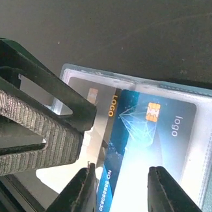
Tool tip moves 2.8 centimetres along its heading. Still short of the pocketed blue card @ (149, 123) afterwards? -> yes
Which way is the pocketed blue card @ (149, 123), left or right of the gripper jaws? -> right
